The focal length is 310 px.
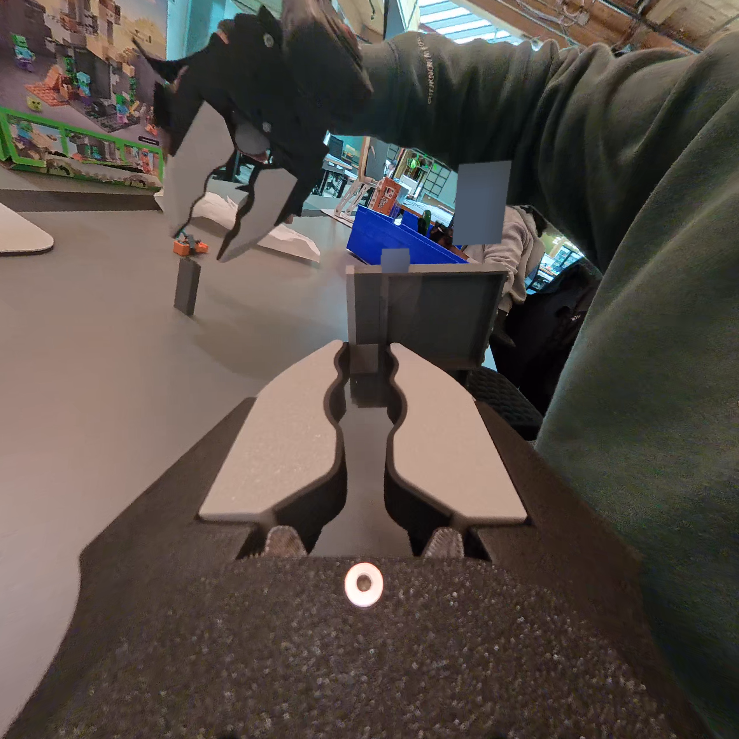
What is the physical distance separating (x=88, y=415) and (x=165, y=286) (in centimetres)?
17.5

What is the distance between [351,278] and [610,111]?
30.9cm

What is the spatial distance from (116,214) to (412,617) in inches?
20.30

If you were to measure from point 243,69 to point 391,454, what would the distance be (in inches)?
9.75

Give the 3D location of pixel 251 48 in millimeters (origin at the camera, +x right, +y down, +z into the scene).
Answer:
(-70, -191, 187)

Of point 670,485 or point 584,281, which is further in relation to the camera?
point 584,281

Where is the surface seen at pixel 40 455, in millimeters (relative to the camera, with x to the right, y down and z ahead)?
(-159, 42, 152)

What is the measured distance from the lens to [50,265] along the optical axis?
261mm

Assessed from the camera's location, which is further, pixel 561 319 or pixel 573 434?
pixel 561 319

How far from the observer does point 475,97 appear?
28.5cm

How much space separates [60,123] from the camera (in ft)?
1.230

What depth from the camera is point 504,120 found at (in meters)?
0.296

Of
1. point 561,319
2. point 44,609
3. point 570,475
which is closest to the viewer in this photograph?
point 44,609

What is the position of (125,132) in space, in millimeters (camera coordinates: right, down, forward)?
(-339, -329, 436)

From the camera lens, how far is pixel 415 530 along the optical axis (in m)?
0.072

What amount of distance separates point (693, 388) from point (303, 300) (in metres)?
0.376

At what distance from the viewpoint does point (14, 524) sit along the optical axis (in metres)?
0.129

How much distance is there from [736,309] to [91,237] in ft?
1.665

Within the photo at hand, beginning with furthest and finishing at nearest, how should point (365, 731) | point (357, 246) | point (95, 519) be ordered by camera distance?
point (357, 246) → point (95, 519) → point (365, 731)

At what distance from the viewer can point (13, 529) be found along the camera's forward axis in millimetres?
128

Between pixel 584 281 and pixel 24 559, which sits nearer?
pixel 24 559

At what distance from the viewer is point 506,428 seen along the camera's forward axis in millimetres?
85

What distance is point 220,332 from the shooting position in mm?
287
